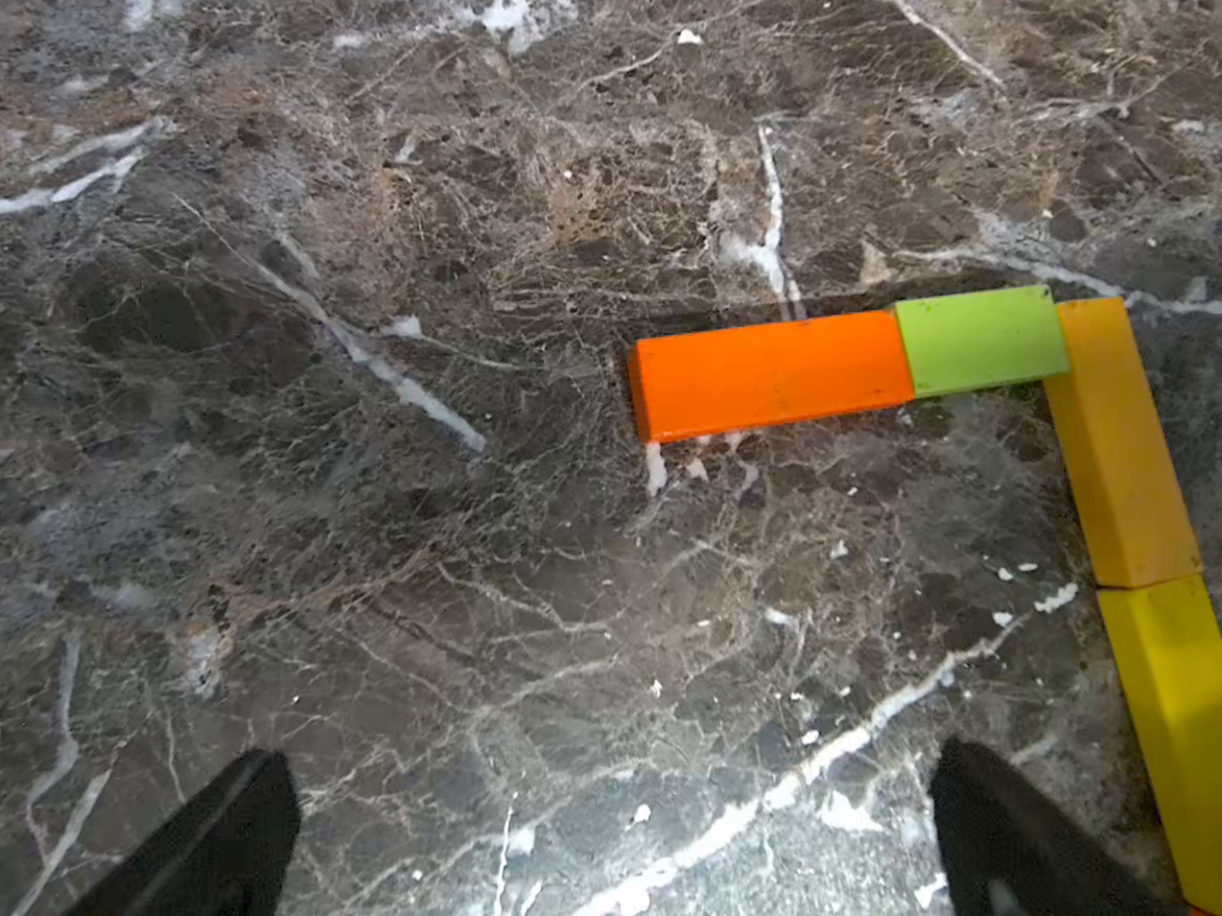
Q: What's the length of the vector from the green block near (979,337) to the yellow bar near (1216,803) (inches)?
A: about 5.9 inches
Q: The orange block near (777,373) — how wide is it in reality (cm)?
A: about 2.9 centimetres
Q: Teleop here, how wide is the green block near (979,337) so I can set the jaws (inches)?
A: about 1.2 inches
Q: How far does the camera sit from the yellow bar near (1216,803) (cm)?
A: about 21.4 centimetres
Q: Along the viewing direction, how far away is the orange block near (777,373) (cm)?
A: about 21.8 centimetres
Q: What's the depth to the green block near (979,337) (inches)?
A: about 9.2 inches
